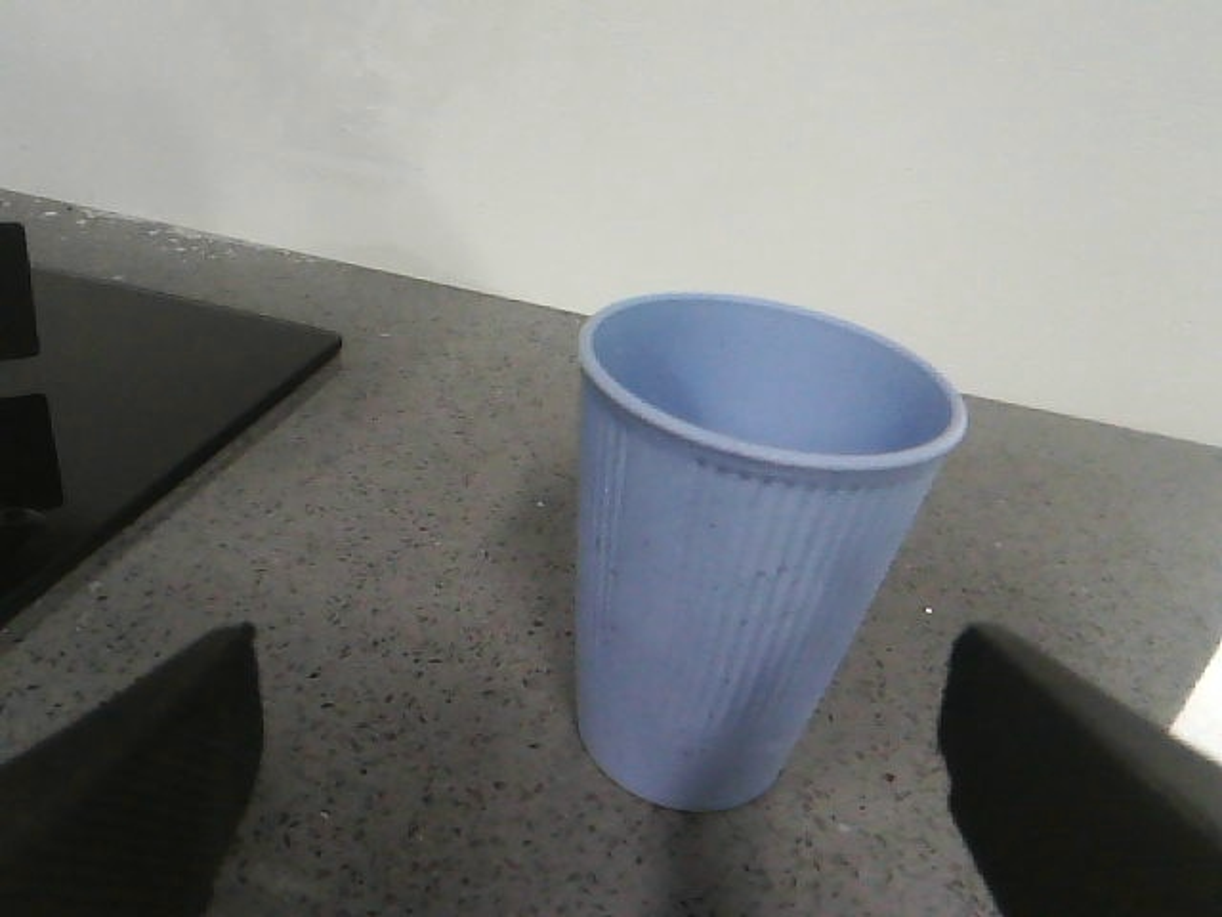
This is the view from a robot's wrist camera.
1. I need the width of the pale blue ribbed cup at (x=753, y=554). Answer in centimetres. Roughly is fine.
6
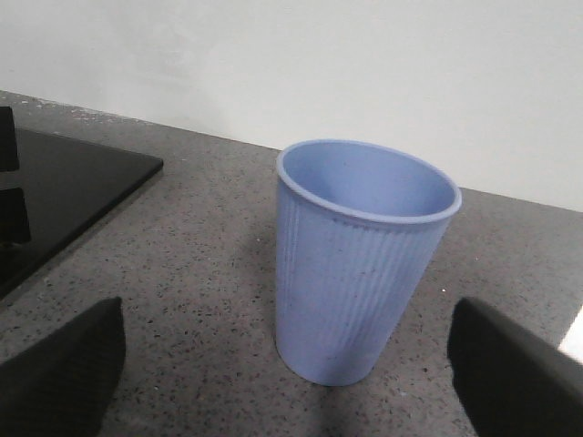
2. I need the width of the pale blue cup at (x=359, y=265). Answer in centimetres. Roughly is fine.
7
